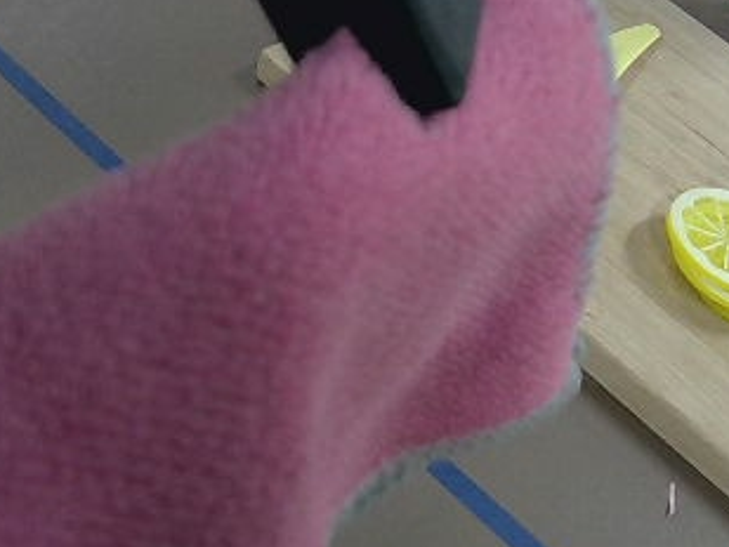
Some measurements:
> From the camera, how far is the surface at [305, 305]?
around 0.116 meters
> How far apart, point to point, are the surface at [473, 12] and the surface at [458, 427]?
around 0.064 meters
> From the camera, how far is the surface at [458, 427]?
around 0.161 meters
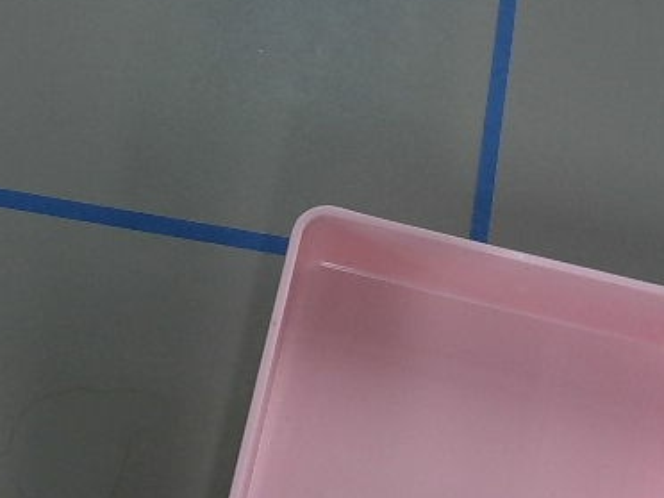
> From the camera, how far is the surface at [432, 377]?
around 0.450 meters
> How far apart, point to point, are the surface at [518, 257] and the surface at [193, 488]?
around 0.206 meters
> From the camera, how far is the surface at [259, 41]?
around 0.468 meters
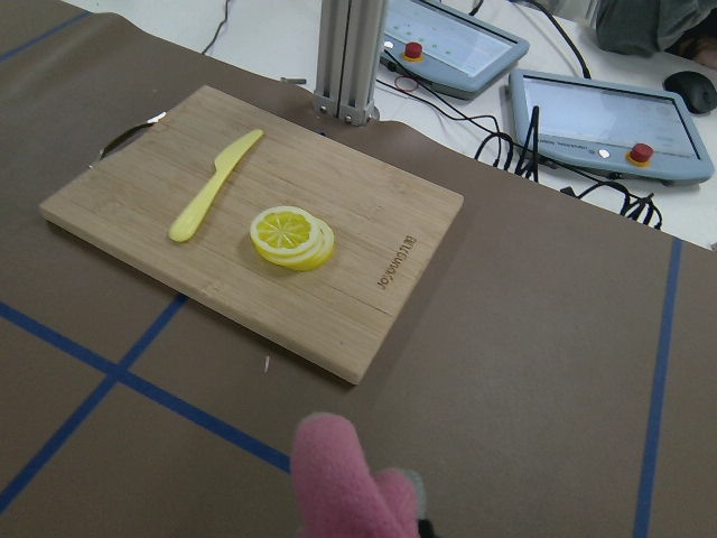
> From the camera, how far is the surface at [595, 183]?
around 0.734 meters
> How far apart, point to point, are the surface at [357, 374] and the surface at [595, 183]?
around 0.516 meters
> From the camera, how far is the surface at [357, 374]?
around 0.398 meters
